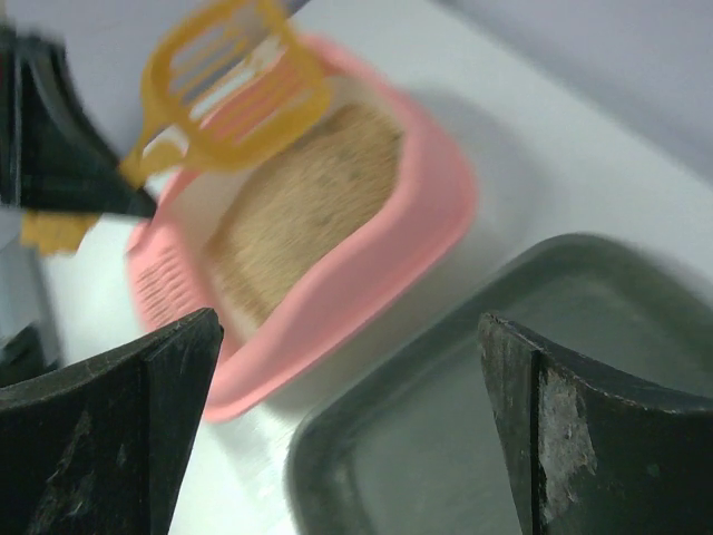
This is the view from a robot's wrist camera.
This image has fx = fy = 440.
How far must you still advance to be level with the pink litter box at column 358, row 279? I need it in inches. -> 5.2 inches.
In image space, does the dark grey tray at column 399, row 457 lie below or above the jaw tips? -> Below.
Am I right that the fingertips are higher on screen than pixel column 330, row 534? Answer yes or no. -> Yes.
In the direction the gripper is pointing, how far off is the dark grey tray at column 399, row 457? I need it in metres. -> 0.036 metres.
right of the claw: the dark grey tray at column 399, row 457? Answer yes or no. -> Yes.
